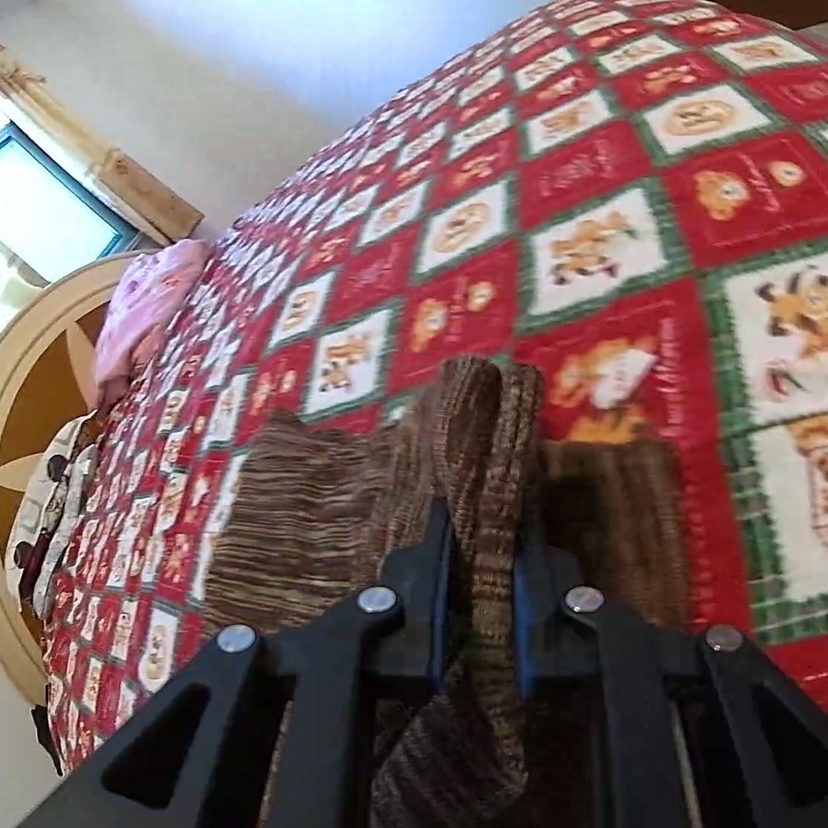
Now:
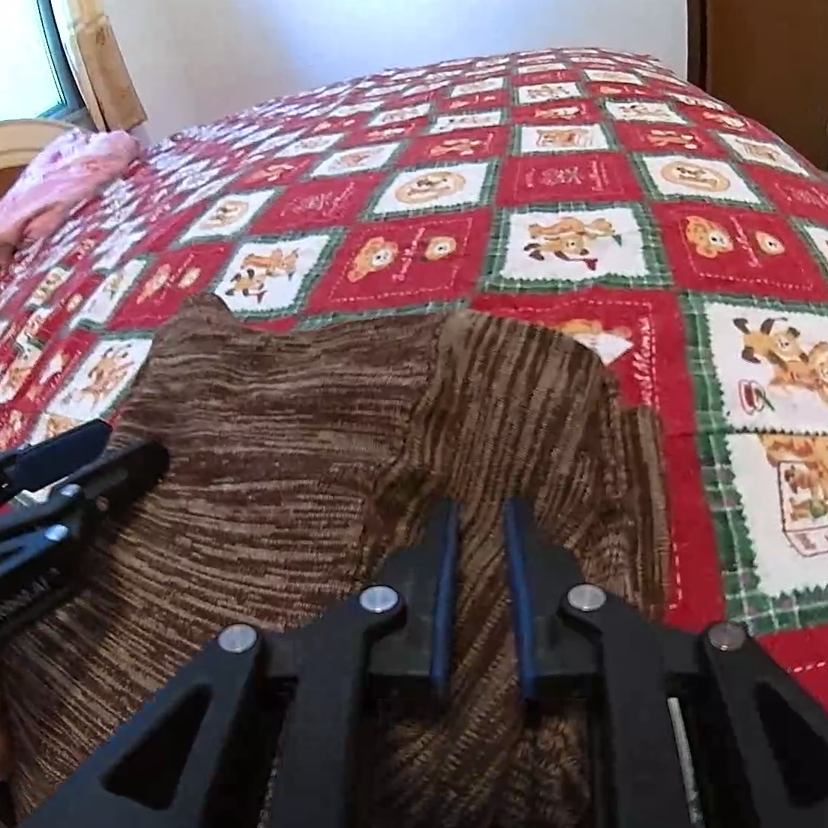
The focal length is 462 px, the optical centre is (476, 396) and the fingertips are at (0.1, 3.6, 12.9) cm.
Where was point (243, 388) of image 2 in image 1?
[323, 501]
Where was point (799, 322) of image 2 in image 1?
out of view
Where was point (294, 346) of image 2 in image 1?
[354, 459]
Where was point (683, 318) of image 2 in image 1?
[704, 306]
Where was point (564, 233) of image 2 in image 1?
[581, 244]
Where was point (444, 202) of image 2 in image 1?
[476, 242]
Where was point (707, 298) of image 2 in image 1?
[728, 273]
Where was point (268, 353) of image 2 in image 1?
[337, 468]
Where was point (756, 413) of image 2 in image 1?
[783, 399]
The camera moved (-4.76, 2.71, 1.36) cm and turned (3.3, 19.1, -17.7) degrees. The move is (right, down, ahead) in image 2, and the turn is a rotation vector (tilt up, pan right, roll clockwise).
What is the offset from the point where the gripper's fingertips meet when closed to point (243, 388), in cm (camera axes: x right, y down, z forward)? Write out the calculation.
Same point in image 1: (323, 501)
Lens distortion: too large to triangulate
Depth ≈ 13.8 cm
Right of the camera ≈ -7.6 cm
Down from the camera ≈ -0.3 cm
From the fingertips = (right, down, depth) - fingertips = (-7.6, -0.3, 13.8) - (0.1, 3.6, 12.9) = (-7.7, -3.9, 0.9) cm
Would closing now pinch that exact spot? no
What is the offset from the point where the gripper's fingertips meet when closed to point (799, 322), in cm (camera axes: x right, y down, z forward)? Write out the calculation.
Same point in image 1: out of view, so can't triangulate
Depth ≈ 16.5 cm
Right of the camera ≈ 14.2 cm
Down from the camera ≈ -3.3 cm
From the fingertips = (right, down, depth) - fingertips = (14.2, -3.3, 16.5) - (0.1, 3.6, 12.9) = (14.1, -6.9, 3.6) cm
Would closing now pinch that exact spot? no
